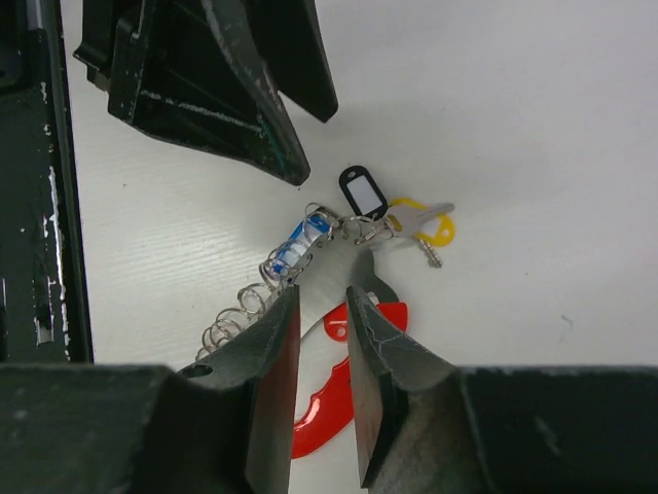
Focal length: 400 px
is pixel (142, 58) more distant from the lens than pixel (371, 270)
No.
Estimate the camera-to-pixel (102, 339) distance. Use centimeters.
25.9 centimetres.
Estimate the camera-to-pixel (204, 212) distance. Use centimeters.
27.4 centimetres.
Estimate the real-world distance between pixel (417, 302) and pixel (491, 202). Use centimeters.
8.6 centimetres.
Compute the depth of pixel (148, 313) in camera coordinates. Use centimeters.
26.1 centimetres.
